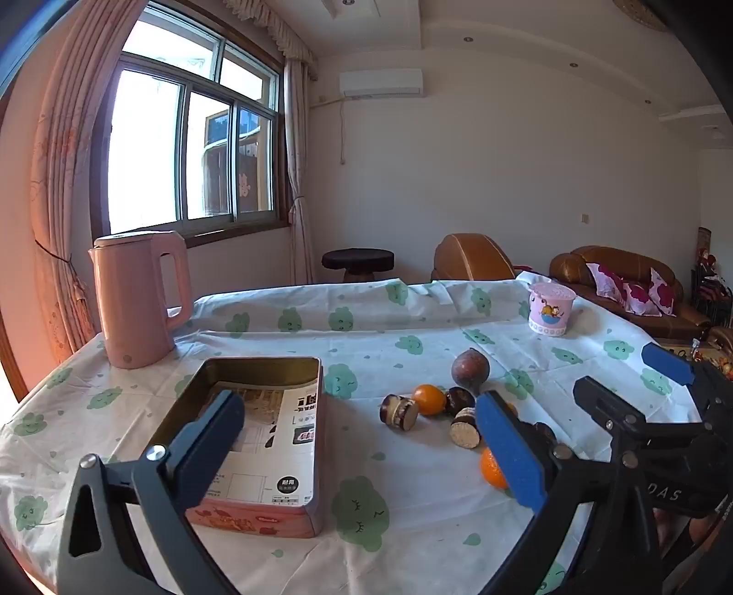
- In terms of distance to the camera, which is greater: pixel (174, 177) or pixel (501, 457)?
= pixel (174, 177)
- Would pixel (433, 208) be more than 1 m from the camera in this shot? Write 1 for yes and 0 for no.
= 1
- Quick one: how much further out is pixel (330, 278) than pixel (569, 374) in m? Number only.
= 2.204
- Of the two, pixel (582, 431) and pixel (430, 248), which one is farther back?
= pixel (430, 248)
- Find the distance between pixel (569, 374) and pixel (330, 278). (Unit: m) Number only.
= 2.315
